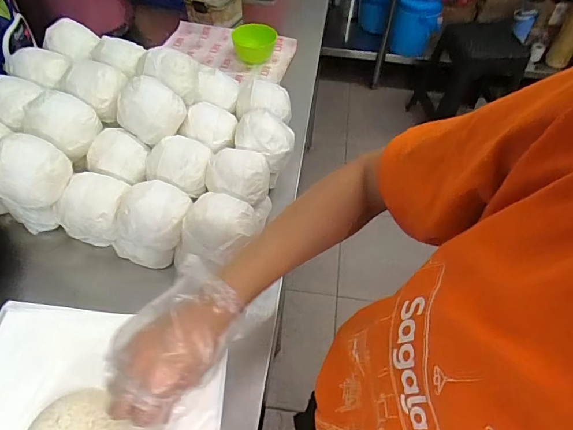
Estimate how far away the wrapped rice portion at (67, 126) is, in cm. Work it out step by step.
Edges: (27, 104), (92, 142)
Physical span ≈ 9.8 cm
Apparent span = √((92 − 27)² + (142 − 104)²) = 75 px
Focal length ≈ 410 px
Distance = focal length × physical span ÷ apparent span = 410 × 9.8 ÷ 75 = 53.6 cm
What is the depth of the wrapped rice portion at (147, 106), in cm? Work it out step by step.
Edges: (121, 90), (177, 130)
Physical span ≈ 9.5 cm
Apparent span = √((177 − 121)² + (130 − 90)²) = 69 px
Distance = focal length × physical span ÷ apparent span = 410 × 9.5 ÷ 69 = 56.4 cm
